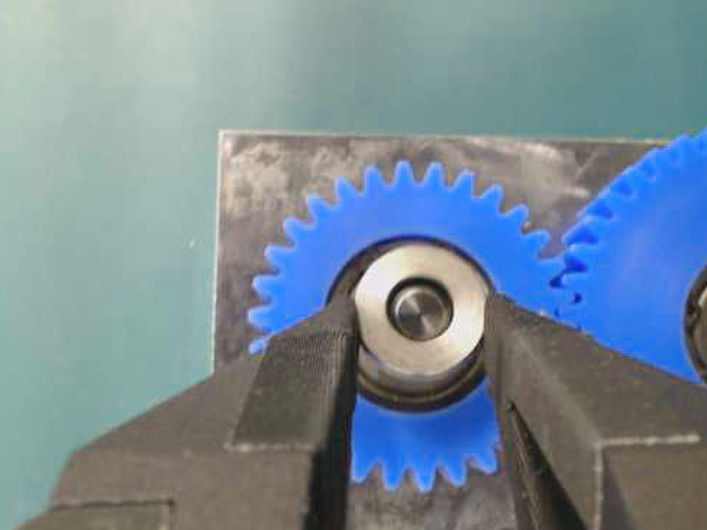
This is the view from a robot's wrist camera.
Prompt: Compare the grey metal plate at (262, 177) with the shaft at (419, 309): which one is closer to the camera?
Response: shaft

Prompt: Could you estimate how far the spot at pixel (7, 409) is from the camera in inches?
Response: 9.6

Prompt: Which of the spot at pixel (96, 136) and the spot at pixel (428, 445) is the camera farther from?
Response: spot at pixel (96, 136)

